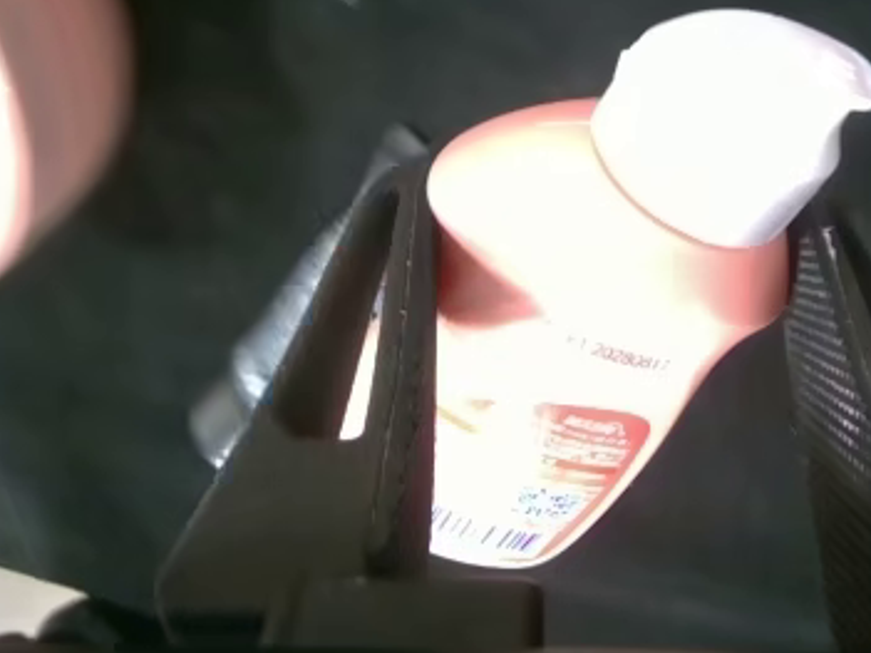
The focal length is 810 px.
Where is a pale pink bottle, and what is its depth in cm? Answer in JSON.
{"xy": [614, 202], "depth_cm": 10.9}
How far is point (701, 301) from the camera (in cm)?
11.2
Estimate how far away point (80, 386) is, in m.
0.374
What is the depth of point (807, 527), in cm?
25.4
